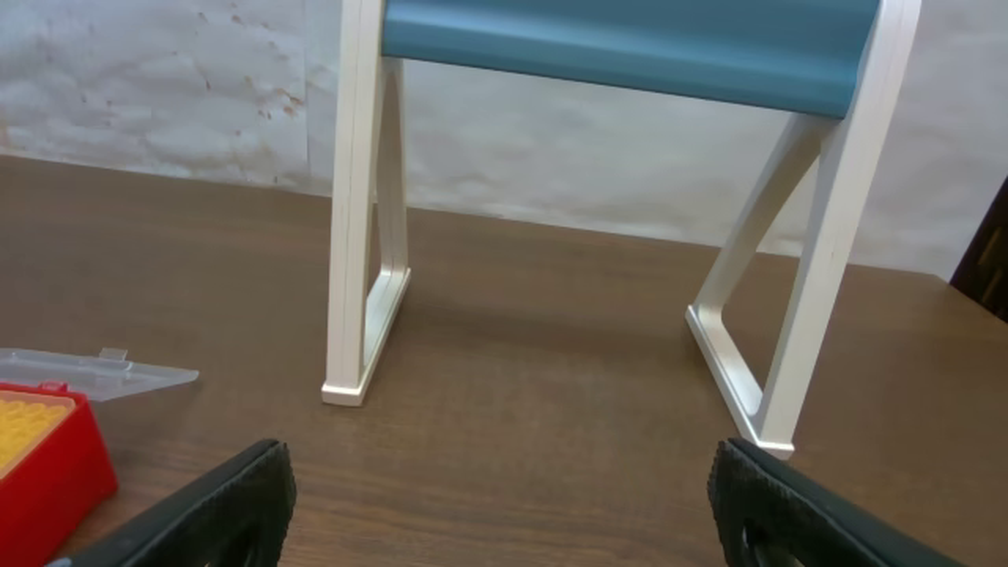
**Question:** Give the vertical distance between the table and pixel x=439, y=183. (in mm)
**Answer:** 32

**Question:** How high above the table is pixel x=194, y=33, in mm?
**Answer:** 161

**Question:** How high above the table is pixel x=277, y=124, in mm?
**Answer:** 78

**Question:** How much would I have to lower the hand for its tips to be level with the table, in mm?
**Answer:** 173

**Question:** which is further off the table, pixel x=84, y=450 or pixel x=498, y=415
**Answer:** pixel x=84, y=450

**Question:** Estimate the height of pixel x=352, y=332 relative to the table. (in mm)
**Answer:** 51

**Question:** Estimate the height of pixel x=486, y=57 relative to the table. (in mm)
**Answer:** 211

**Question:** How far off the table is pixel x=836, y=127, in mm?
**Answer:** 201

